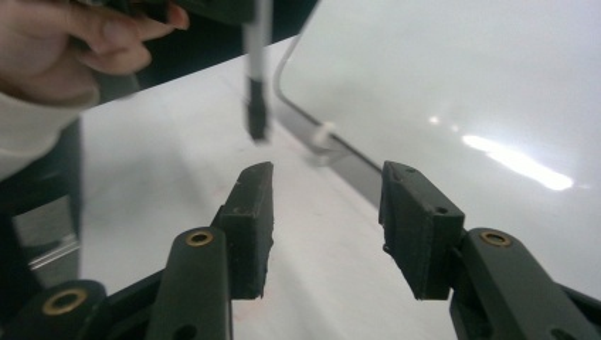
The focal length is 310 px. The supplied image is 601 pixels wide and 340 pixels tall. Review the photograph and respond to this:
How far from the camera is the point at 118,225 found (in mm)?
264

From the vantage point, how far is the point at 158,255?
0.233m

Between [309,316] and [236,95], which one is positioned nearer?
[309,316]

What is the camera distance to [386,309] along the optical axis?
176mm

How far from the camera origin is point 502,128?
0.550ft

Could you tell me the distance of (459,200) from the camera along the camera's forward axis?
0.173 metres

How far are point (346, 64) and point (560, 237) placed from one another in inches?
7.54

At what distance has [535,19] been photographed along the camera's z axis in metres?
0.172

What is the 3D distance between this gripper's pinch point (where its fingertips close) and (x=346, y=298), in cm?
10.3

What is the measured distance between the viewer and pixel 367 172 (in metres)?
0.260

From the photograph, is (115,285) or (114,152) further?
(114,152)

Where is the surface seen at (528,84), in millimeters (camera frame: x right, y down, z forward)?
(123, -46, 165)

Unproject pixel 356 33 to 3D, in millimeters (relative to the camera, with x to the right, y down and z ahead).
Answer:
(49, -119, 267)

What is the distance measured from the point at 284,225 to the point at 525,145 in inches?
6.25

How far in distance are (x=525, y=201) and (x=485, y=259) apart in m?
0.118

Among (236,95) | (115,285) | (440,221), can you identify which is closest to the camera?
(440,221)

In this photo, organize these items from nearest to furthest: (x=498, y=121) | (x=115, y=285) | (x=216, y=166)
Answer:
(x=498, y=121) < (x=115, y=285) < (x=216, y=166)

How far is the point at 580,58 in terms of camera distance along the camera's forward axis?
152mm

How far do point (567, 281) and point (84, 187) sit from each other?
0.382 meters

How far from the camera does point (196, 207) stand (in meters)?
0.264

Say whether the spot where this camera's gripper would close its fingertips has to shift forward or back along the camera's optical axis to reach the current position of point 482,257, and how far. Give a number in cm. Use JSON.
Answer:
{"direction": "back", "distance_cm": 5.1}

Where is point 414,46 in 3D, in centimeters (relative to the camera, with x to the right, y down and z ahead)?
(8.3, -9.0, 22.3)

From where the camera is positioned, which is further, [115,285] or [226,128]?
[226,128]

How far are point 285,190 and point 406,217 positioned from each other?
0.599 feet

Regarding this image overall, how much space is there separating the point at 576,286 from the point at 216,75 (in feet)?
1.492

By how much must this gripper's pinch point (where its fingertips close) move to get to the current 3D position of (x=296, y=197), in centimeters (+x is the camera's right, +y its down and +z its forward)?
(-1.1, 1.6, 14.1)

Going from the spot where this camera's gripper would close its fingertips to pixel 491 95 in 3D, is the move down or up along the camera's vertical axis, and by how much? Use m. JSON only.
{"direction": "up", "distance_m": 0.049}
